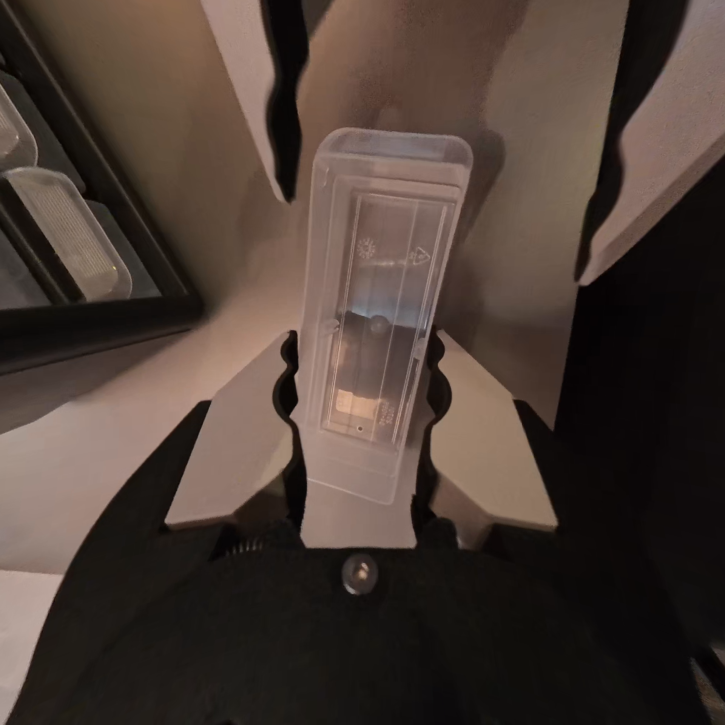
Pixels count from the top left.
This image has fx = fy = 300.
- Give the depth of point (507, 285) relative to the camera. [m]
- The estimated depth of point (507, 285) from the camera is 0.147 metres.
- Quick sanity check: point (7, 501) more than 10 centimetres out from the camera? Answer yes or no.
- Yes
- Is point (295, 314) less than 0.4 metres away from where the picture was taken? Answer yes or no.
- Yes
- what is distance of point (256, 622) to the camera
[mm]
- The camera is separated from point (256, 622) by 44 millimetres.
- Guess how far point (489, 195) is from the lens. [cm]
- Measured from the camera, point (489, 195) is 13.8 centimetres away.
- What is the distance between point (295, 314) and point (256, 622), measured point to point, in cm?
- The actual distance between point (295, 314) and point (256, 622) is close to 14.4 centimetres.
